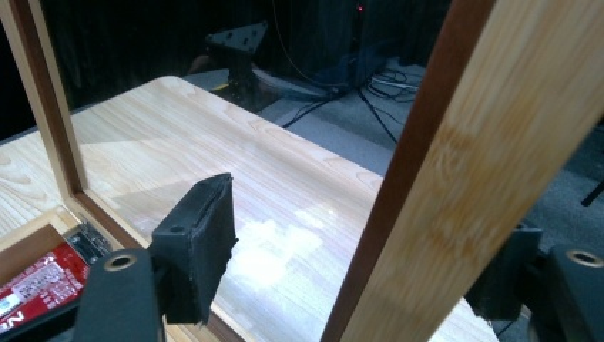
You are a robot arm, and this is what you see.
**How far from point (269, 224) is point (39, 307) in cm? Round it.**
17 cm

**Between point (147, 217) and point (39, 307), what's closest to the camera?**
point (39, 307)

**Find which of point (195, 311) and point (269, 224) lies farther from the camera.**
point (269, 224)

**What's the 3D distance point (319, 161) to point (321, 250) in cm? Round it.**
12 cm

